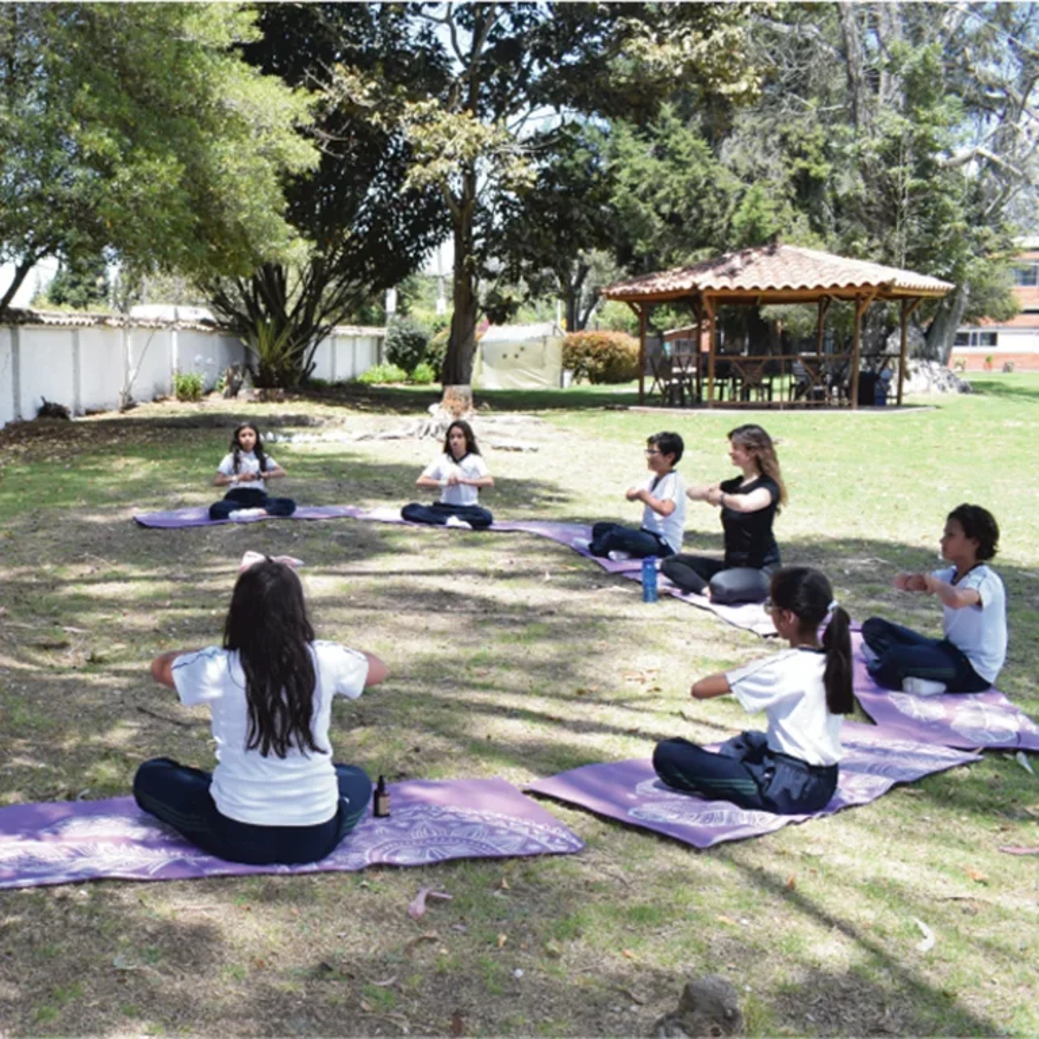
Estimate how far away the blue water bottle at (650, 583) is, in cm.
783.2
